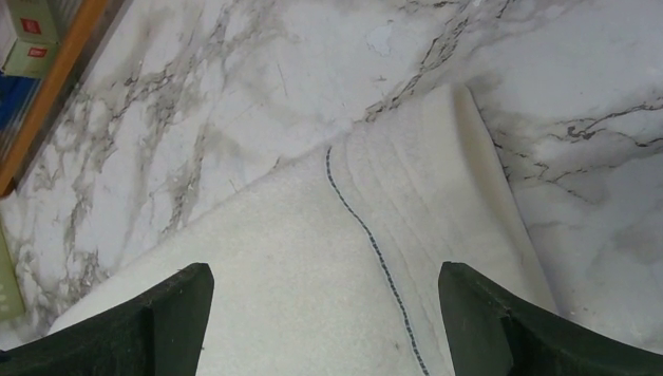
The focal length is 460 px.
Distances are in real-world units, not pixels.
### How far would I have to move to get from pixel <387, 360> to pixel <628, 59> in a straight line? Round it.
They're about 18 cm apart.

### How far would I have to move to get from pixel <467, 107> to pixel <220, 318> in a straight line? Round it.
They're about 24 cm apart.

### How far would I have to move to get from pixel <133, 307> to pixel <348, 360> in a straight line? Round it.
They're about 18 cm apart.

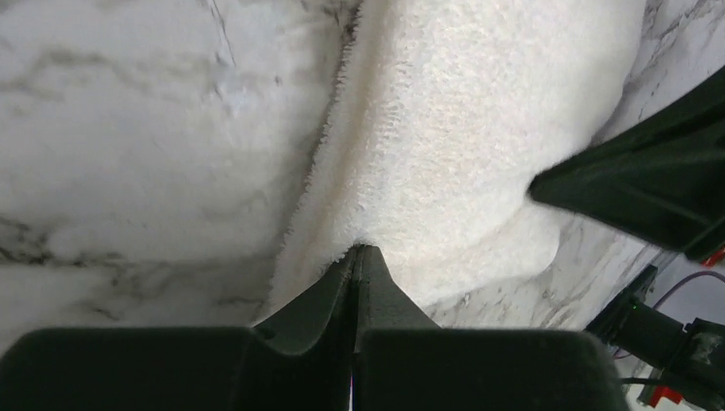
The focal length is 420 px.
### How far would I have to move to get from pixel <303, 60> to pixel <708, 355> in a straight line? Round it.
They're about 52 cm apart.

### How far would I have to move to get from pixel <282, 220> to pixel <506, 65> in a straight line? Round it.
They're about 10 cm apart.

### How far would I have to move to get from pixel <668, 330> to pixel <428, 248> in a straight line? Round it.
They're about 46 cm apart.

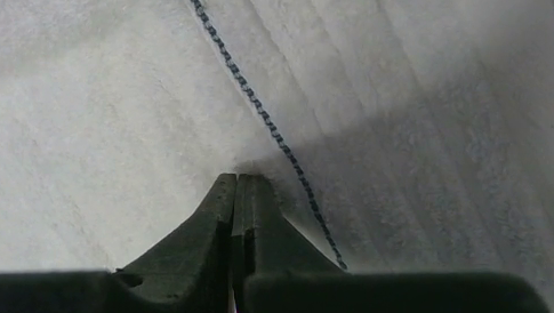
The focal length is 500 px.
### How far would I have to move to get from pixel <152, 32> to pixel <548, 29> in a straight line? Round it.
They're about 10 cm apart.

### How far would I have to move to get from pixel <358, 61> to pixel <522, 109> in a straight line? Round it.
They're about 4 cm apart.

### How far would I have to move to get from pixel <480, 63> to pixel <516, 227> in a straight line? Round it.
They're about 4 cm apart.

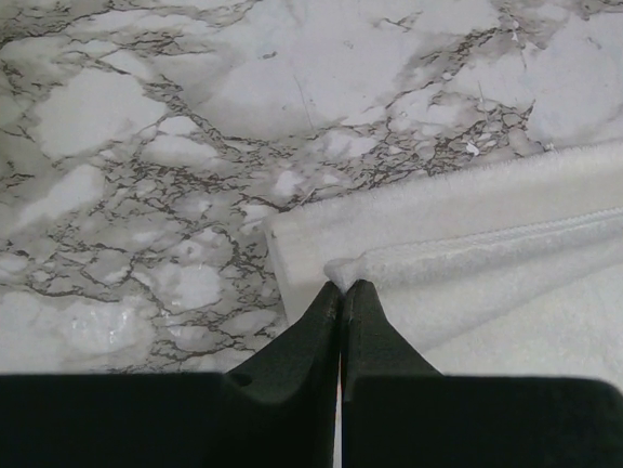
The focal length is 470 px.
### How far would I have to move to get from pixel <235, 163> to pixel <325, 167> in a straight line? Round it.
They're about 5 cm apart.

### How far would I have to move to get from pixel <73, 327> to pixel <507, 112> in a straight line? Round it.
They're about 26 cm apart.

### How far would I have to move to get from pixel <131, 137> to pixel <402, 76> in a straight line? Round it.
They're about 15 cm apart.

